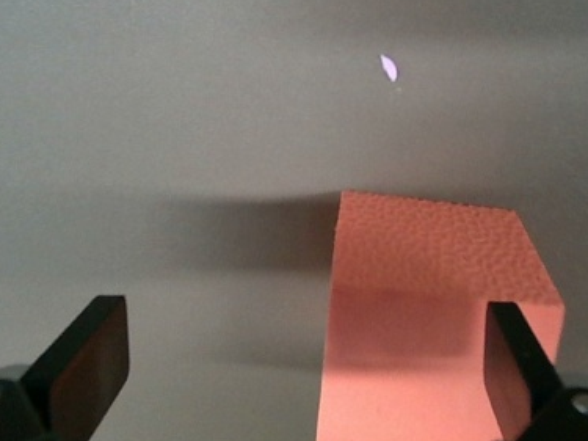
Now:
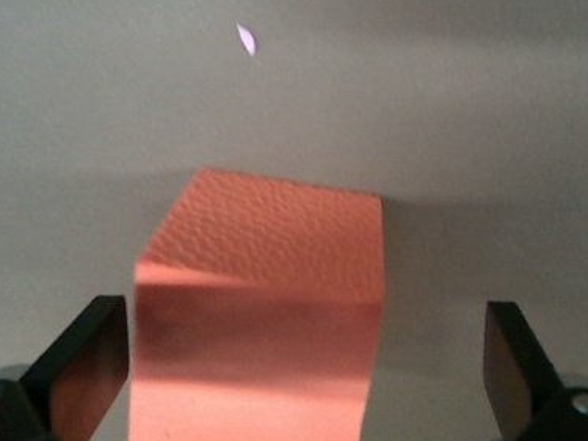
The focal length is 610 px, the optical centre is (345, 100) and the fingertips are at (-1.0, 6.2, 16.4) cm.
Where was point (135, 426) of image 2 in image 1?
[323, 436]
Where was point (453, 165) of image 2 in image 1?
[585, 177]
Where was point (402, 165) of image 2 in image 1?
[535, 180]
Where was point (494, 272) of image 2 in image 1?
out of view
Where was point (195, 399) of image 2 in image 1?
[378, 408]
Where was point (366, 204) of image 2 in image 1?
[506, 218]
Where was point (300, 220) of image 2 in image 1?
[455, 235]
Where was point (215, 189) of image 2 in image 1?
[366, 209]
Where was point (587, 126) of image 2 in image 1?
out of view
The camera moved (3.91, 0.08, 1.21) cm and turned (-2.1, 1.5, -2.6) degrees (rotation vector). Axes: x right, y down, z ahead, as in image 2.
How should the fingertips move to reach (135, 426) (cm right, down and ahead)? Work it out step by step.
Same point in image 1: (323, 436)
Lens distortion: small
Without the rotation = (323, 436) rotated by (2.1, -1.5, 2.6) degrees = (293, 406)
Parallax in x = 293 - 135 = 158 px
Pixels from centre = 293 - 345 = -52 px
Depth = (focal length * move right - pixels from centre * move ahead) / parallax = (610 * 3.91 - (-52) * 1.21) / 158 = (2385.1 - (-62.92)) / 158 = 2448.02 / 158 = 15.5 cm
Right of the camera = (x - centre x) * depth / focal length = (135 - 345) * 15.5 / 610 = -5.3 cm
Down from the camera = (y - centre y) * depth / focal length = (426 - 100) * 15.5 / 610 = 8.3 cm
Offset = (right, down, depth) - fingertips = (-5.3, 8.3, 15.5) - (-1.0, 6.2, 16.4) = (-4.3, 2.1, -0.9) cm
Between the fingers? no
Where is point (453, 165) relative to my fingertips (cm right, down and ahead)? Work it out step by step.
Same point in image 1: (585, 177)
Lens distortion: small
Without the rotation = (585, 177) rotated by (2.1, -1.5, 2.6) degrees = (563, 164)
Parallax in x = 563 - 453 = 110 px
Pixels from centre = 563 - 345 = 218 px
Depth = (focal length * move right - pixels from centre * move ahead) / parallax = (610 * 3.91 - 218 * 1.21) / 110 = (2385.1 - 263.78) / 110 = 2121.32 / 110 = 19.3 cm
Right of the camera = (x - centre x) * depth / focal length = (453 - 345) * 19.3 / 610 = 3.4 cm
Down from the camera = (y - centre y) * depth / focal length = (165 - 100) * 19.3 / 610 = 2.1 cm
Offset = (right, down, depth) - fingertips = (3.4, 2.1, 19.3) - (-1.0, 6.2, 16.4) = (4.4, -4.1, 2.9) cm
Between the fingers? no
